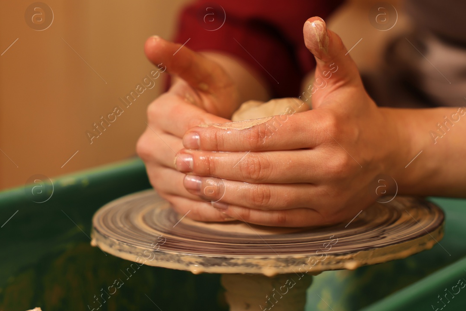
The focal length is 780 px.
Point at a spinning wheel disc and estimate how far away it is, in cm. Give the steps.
Location: (262, 244)
Edges: (94, 239), (441, 236)
Apparent span = √((441 − 94)² + (239 − 236)²) = 347 px
Actual span ≈ 29.0 cm
Depth = focal length × actual span / apparent span = 780 × 29.0 / 347 = 65.2 cm
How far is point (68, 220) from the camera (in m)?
0.79
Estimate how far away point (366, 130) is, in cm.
66.9
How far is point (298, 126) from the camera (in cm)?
64.0
